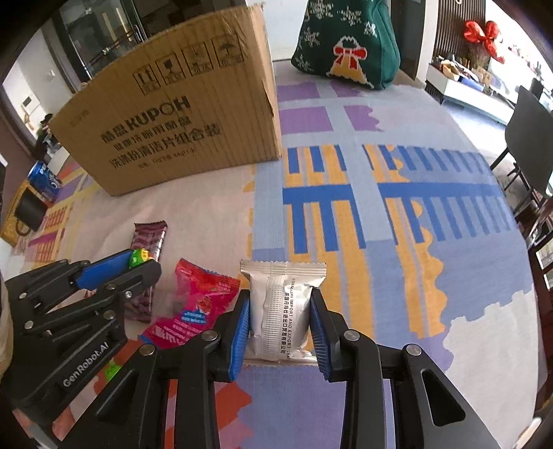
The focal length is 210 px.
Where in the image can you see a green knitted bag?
[346, 41]

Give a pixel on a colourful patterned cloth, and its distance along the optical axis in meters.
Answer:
[380,207], 0.166 meters

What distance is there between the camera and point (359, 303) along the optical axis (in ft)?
0.45

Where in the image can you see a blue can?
(43, 178)

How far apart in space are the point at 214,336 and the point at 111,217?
0.24 metres

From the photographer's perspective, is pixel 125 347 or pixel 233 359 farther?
pixel 125 347

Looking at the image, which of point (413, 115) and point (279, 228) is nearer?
point (279, 228)

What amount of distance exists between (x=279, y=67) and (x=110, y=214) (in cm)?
40.8

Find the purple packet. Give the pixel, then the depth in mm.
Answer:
(150, 238), 174 mm

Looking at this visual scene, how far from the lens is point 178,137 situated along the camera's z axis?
0.16 metres

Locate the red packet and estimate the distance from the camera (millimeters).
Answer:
[194, 304], 123 millimeters

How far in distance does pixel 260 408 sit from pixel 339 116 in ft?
1.00

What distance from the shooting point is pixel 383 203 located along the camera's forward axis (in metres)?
0.17

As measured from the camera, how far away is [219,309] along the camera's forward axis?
12.8 cm

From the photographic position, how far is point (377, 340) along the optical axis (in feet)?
0.40

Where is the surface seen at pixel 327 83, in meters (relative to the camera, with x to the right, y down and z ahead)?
(0.078, -0.252, 0.274)

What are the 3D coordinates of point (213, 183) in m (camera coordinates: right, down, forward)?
(-0.066, -0.054, 0.200)

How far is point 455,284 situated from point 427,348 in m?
0.06

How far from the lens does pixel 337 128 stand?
0.22 meters

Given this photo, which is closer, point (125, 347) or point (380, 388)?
point (380, 388)

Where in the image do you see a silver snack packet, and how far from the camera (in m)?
[282, 307], 0.102 m

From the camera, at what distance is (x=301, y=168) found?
194mm

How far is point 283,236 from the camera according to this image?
166mm
